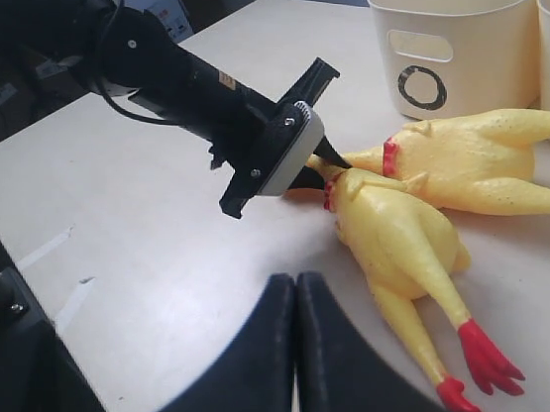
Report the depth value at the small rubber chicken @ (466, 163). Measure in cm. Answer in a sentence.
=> The distance from the camera to the small rubber chicken @ (466, 163) is 42.5 cm.
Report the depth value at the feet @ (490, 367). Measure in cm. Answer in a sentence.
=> The distance from the camera to the feet @ (490, 367) is 28.7 cm.
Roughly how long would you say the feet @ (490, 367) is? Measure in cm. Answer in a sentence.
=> The longest measurement of the feet @ (490, 367) is around 5.1 cm.
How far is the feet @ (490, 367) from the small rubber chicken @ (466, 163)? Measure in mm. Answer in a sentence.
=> A string stretched from the feet @ (490, 367) to the small rubber chicken @ (466, 163) would measure 188 mm.
